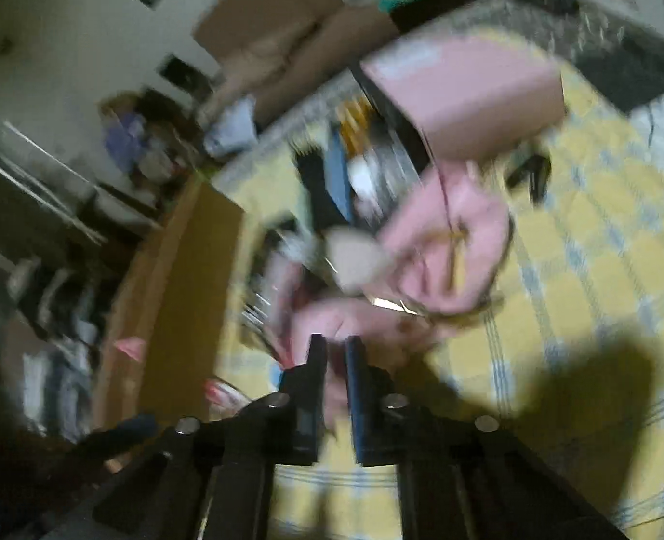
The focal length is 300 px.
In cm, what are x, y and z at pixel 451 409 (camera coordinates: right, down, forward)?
(6.3, 7.5, 13.6)

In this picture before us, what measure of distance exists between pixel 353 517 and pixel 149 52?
2163 millimetres

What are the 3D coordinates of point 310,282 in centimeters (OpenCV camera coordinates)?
(-1.3, 0.7, 17.9)

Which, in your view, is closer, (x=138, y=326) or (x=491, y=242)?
(x=491, y=242)

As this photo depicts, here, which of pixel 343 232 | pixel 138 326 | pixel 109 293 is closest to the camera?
pixel 343 232

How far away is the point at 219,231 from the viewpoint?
0.35 m

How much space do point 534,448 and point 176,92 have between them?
2.13m

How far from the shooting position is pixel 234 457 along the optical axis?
0.06m

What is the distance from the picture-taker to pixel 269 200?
0.40 metres

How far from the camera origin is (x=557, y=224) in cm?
13.5

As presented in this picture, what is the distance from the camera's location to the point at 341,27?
0.77 metres

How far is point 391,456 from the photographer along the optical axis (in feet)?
0.21

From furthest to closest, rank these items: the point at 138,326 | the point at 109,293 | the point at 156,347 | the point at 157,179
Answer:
the point at 157,179, the point at 109,293, the point at 138,326, the point at 156,347

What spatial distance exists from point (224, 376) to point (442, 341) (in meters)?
0.22

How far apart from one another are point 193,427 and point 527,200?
8.00 inches

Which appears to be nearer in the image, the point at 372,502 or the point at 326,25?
the point at 372,502

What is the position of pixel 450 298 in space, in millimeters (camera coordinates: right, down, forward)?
(65, 16, 153)

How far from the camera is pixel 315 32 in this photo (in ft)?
3.20

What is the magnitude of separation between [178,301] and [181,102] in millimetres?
1872

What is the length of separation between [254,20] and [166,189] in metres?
1.15

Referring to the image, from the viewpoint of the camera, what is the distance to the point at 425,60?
0.21 m

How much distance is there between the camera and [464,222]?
0.539 feet

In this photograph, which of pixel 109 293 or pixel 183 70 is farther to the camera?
pixel 183 70
